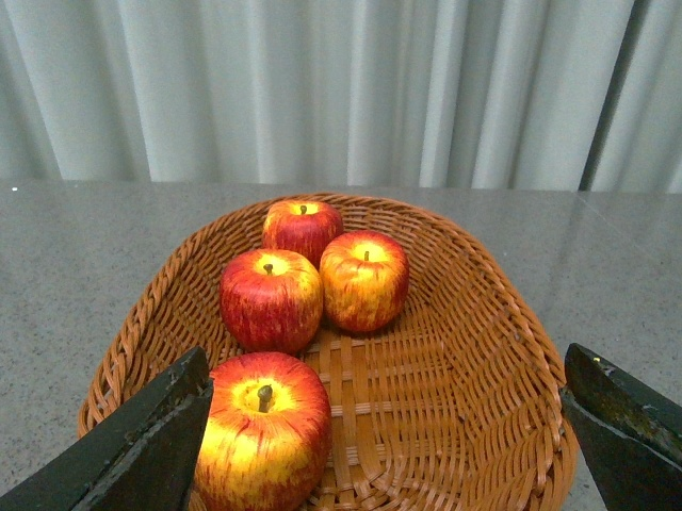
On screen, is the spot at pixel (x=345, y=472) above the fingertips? No.
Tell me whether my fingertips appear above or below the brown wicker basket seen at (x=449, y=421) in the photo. Above.
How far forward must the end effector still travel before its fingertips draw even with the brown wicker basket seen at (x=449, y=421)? About 93 mm.
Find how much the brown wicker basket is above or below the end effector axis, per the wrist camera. 139 mm down.
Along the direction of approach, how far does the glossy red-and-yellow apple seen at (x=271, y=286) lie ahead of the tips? About 145 mm.
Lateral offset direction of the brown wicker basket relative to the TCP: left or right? Right.
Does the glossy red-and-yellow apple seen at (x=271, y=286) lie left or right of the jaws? Left.
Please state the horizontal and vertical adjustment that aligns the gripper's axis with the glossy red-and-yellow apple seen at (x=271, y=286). 52 mm left and 77 mm down.
